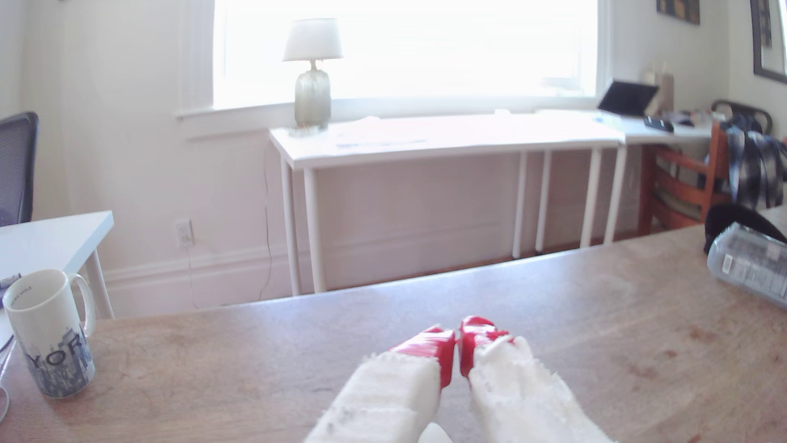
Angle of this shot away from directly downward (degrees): 69
